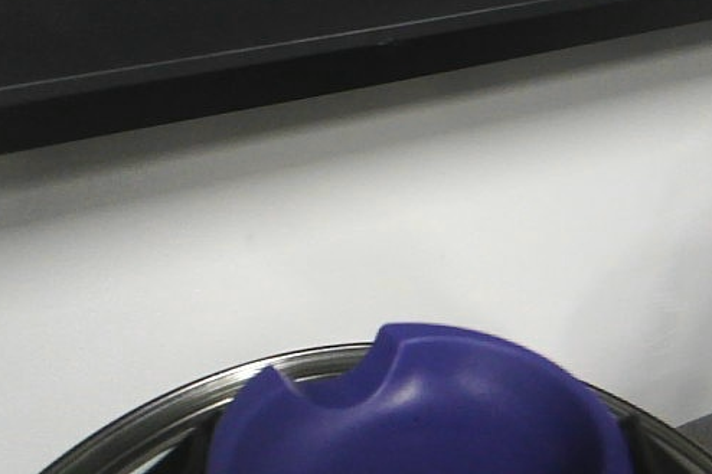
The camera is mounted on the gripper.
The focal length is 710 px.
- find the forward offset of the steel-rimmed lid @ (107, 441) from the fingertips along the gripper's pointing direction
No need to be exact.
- About 40mm.
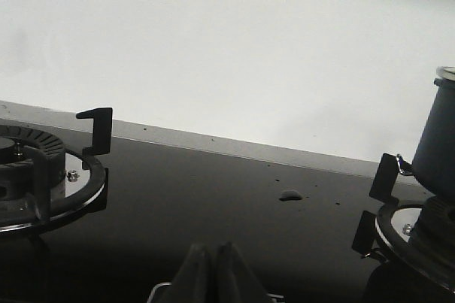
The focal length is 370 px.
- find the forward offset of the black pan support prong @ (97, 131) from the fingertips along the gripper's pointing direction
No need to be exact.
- About 276mm.
